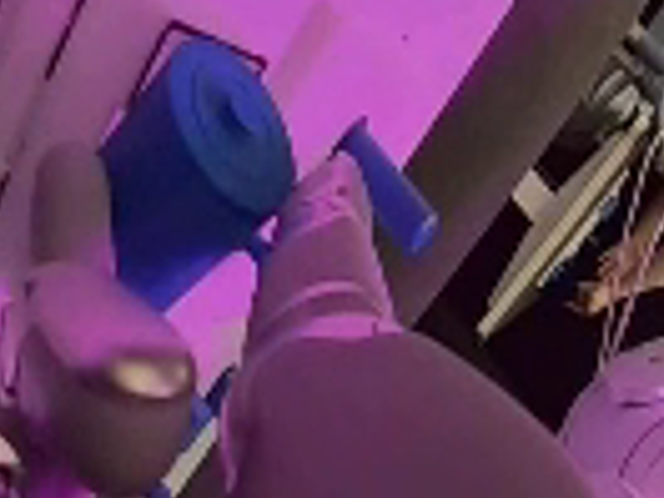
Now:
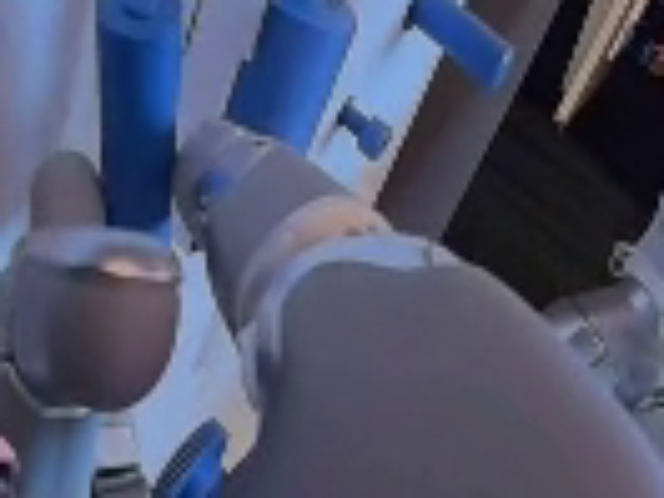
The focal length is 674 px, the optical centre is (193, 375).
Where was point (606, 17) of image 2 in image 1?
[539, 247]
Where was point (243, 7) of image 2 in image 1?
[131, 43]
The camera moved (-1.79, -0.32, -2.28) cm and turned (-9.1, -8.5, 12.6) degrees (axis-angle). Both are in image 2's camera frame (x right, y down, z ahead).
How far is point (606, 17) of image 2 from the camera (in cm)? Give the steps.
Match in image 1: (539, 247)
Lens distortion: too large to triangulate
Estimated depth ≈ 140.6 cm
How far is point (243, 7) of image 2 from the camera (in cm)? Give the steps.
Match in image 1: (131, 43)
Lens distortion: too large to triangulate
Estimated depth ≈ 14.3 cm
